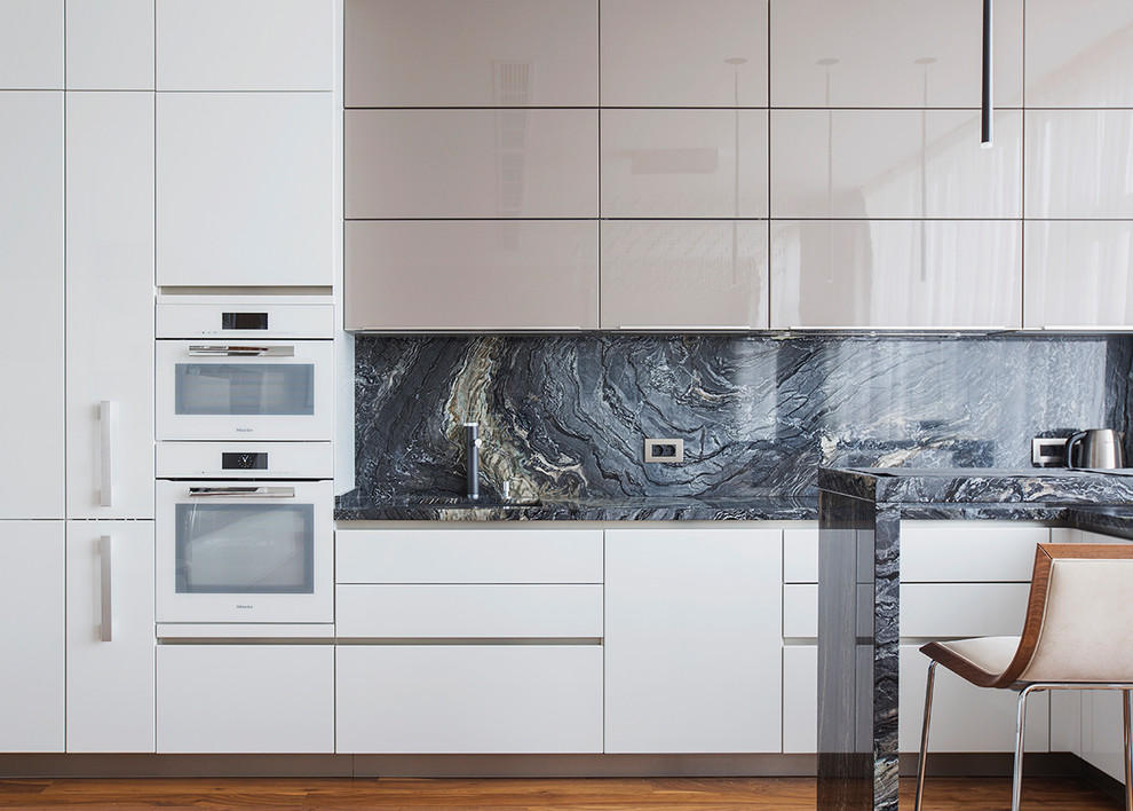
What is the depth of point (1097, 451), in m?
2.88
